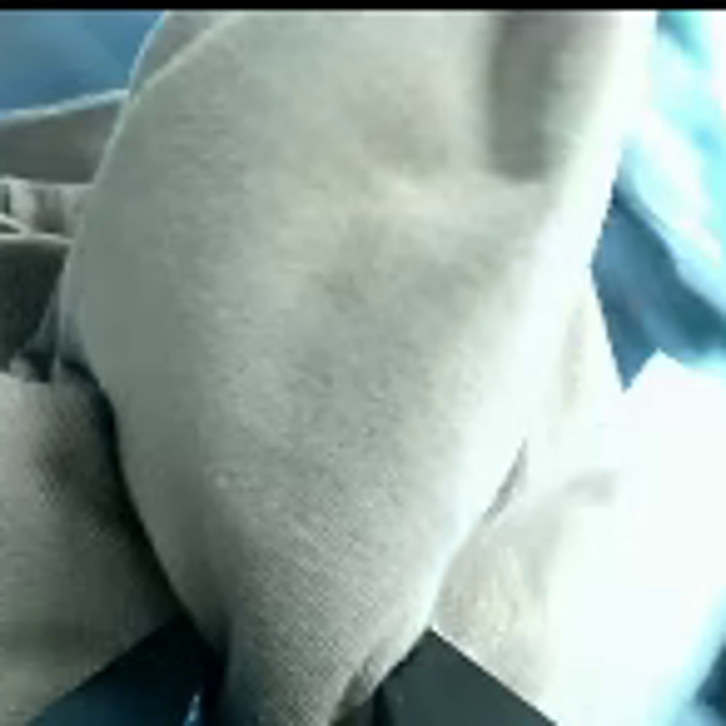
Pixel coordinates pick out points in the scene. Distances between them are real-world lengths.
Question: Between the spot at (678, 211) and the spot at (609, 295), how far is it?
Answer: Just about 8.9 centimeters.

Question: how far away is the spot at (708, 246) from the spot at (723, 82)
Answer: I get 10.2 centimeters.

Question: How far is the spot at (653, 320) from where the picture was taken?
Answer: Roughly 77.2 centimeters.

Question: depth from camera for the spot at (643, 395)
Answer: That's 75.1 centimeters.

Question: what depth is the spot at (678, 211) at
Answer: Looks like 78.6 centimeters.

